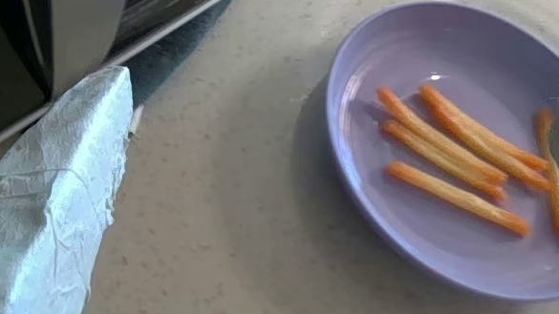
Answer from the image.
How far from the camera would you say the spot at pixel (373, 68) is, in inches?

15.0 inches

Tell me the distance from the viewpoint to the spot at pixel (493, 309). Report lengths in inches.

13.4 inches

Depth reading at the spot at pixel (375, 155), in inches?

14.2 inches

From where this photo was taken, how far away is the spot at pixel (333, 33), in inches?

15.7 inches

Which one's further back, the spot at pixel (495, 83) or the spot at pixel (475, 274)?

The spot at pixel (495, 83)

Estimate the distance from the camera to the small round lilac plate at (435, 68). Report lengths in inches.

15.7 inches

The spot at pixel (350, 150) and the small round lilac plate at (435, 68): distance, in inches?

3.6 inches

